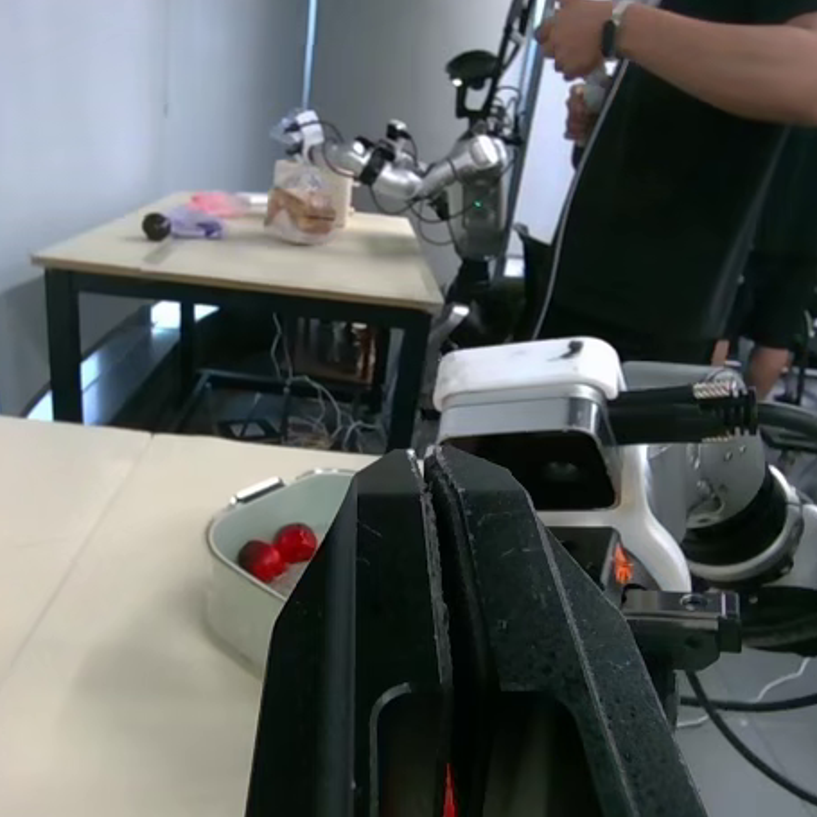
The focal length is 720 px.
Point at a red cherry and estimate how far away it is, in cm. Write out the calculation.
Location: (259, 557)
Endpoints: (246, 544), (277, 575)
Apparent span = √((277 - 246)² + (575 - 544)²) = 44 px
Actual span ≈ 2.7 cm
Depth = focal length × actual span / apparent span = 720 × 2.7 / 44 = 44.2 cm
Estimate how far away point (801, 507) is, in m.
0.321
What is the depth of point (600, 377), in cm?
15.8
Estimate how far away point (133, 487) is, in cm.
61.3
